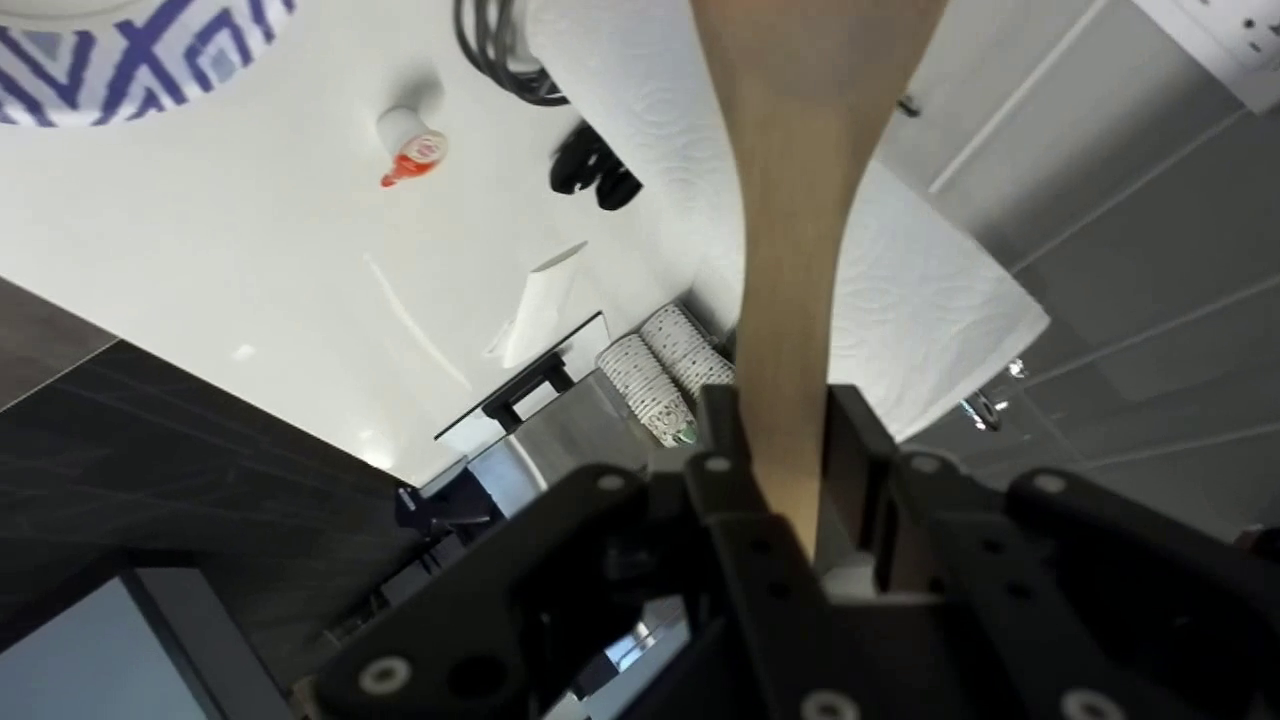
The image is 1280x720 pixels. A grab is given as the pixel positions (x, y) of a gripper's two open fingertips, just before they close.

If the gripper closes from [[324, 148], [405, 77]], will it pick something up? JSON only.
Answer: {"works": false, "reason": "misses"}

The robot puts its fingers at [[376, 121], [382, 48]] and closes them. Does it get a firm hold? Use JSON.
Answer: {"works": false, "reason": "finger_hits_object"}

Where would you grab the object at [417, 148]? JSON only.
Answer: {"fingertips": [[355, 166], [429, 99]]}

